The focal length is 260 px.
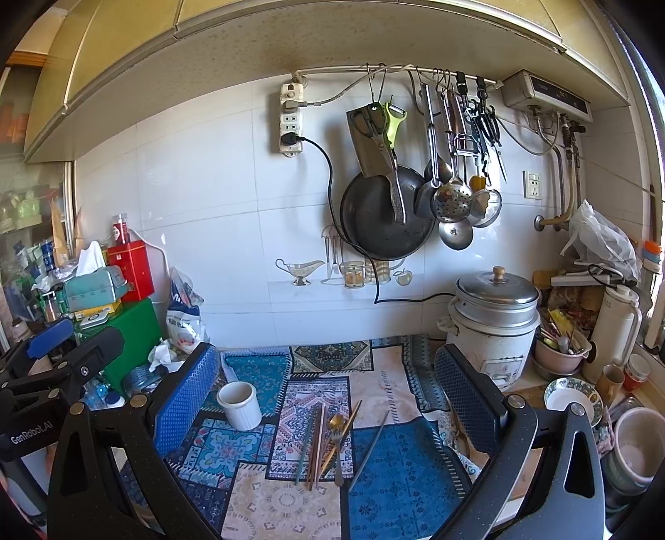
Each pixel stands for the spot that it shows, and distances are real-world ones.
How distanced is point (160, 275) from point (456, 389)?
0.89 meters

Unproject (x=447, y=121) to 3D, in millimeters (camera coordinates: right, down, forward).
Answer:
(289, -362, 478)

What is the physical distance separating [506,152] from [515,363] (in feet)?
1.94

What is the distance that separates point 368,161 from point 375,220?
13.9cm

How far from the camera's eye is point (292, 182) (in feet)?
2.08

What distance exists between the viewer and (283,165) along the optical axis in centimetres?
62.2

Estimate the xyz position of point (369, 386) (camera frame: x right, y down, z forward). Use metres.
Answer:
(0.119, 0.303, 0.638)

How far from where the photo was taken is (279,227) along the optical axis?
2.202 ft

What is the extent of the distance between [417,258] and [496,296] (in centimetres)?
25.4

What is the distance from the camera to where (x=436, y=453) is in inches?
15.40

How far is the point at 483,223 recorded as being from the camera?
1.860 ft

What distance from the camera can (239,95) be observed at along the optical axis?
564mm

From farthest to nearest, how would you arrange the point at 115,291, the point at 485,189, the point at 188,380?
the point at 115,291, the point at 485,189, the point at 188,380

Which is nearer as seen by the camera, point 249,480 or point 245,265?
point 249,480

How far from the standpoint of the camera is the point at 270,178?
63.5 cm

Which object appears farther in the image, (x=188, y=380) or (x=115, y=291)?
(x=115, y=291)

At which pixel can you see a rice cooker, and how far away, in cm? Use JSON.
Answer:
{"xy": [493, 320], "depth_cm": 46.4}

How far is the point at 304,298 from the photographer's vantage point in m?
0.73
